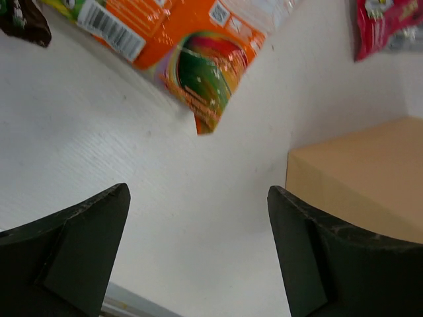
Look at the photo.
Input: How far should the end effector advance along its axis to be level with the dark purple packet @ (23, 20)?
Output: 5.9 centimeters
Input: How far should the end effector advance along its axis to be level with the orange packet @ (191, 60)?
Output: 7.3 centimeters
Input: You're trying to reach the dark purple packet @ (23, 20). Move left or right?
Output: left
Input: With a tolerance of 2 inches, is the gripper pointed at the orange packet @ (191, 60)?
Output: yes
